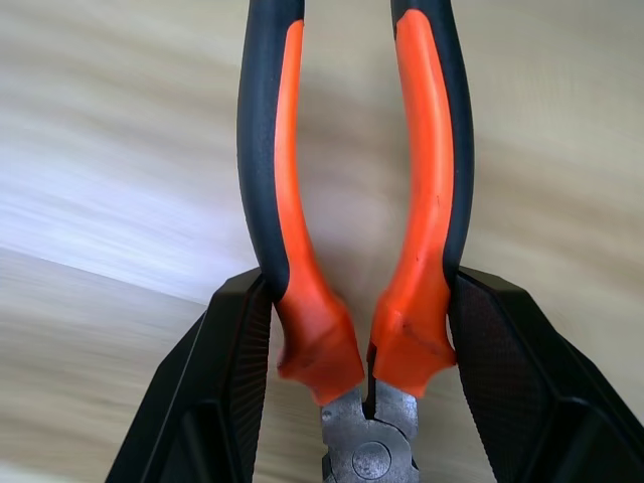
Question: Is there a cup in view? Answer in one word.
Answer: No

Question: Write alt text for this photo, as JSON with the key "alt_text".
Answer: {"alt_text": "A black gripper's two fingers around a pair of pliers with orange and black handles, above a pale wood-grain surface."}

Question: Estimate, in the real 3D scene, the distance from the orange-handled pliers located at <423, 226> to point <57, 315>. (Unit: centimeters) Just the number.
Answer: 10.9

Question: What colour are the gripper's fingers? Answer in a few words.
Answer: Black

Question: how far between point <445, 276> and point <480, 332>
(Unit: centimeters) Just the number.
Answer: 1.3

